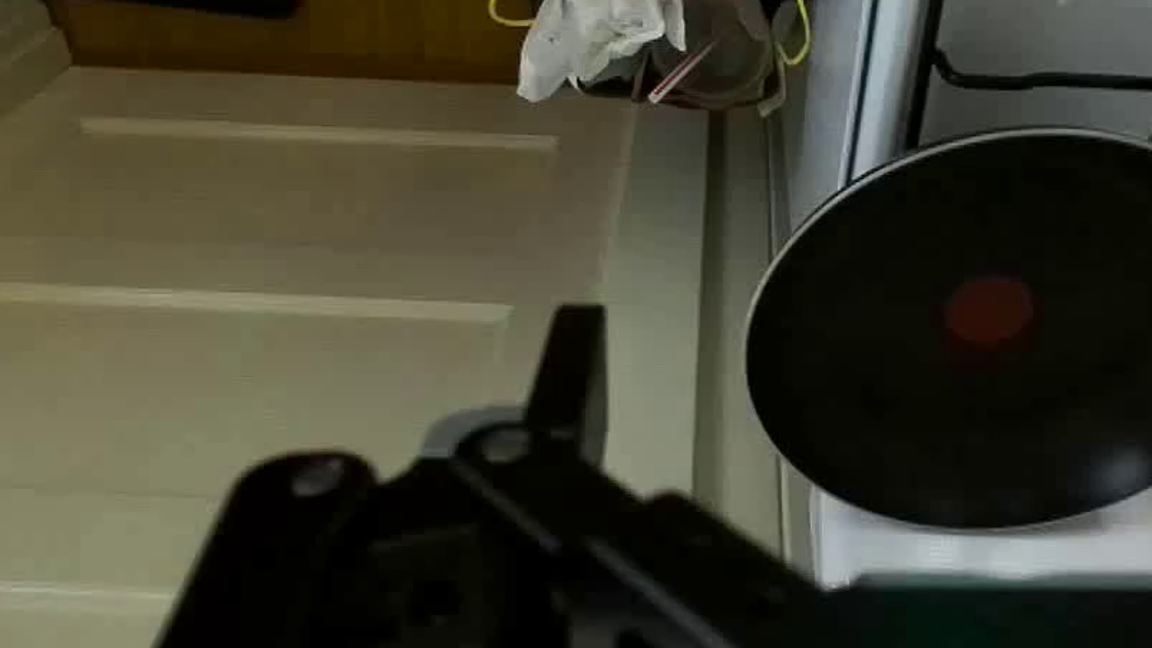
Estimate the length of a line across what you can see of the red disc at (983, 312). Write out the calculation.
Actual size ≈ 4.8 cm
Edges: (947, 328), (1030, 293)
Size in pixels = √((1030 − 947)² + (328 − 293)²) = 90 px
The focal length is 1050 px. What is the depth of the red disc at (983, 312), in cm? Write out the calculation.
Distance = focal length × actual size / size in pixels = 1050 × 4.8 / 90 = 56.0 cm
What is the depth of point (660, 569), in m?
0.09
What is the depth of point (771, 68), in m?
0.82
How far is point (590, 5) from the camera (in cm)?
74.4
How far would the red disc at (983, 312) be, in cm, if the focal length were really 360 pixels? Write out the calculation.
Distance = focal length × actual size / size in pixels = 360 × 4.8 / 90 = 19.2 cm
